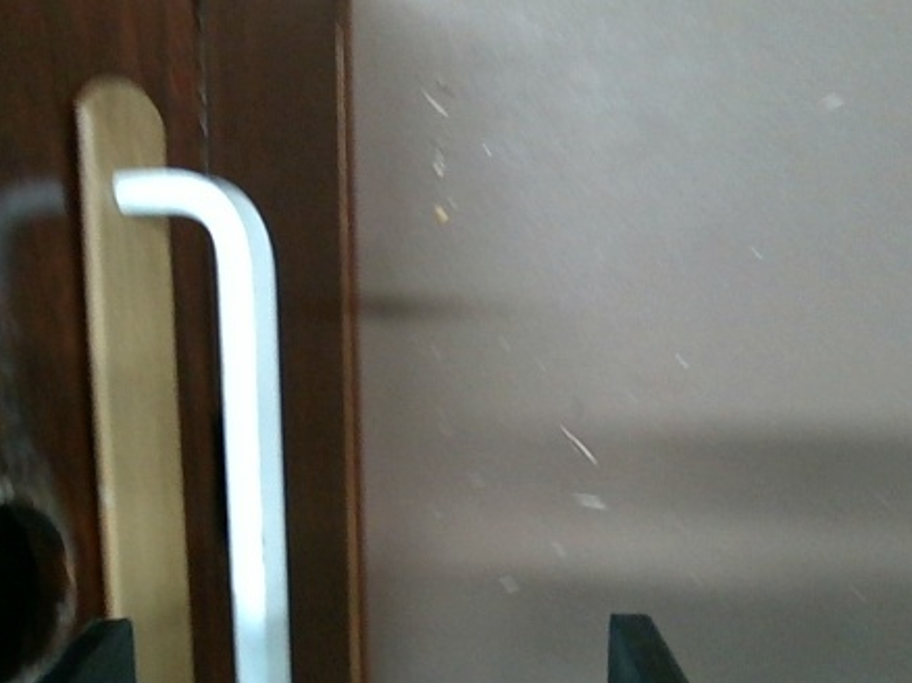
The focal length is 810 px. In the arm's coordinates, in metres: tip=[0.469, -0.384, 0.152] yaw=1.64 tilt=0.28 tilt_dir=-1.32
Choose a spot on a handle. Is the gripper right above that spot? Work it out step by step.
Handle: at (217, 205)
Where the gripper would land: (513, 440)
Error right in the picture ≈ -0.035 m
Error up in the picture ≈ 0.090 m
Picture right, in the arm's axes = (cos(yaw), sin(yaw)) = (cos(1.64), sin(1.64)) = (-0.069, 0.998)
Picture up, in the arm's axes = (-sin(yaw), cos(yaw)) = (-0.998, -0.069)
Move = error right × picture right + error up × picture up = -0.035 × (-0.069, 0.998) + 0.090 × (-0.998, -0.069) = (-0.087, -0.041) m
Goal = tip + move = (0.469, -0.384) + (-0.087, -0.041) = (0.382, -0.425) m
Length of the move = √((-0.087)² + (-0.041)²) = 0.096 m
Lined up (within 0.02 m)? 0.096 ≥ 0.02, so no
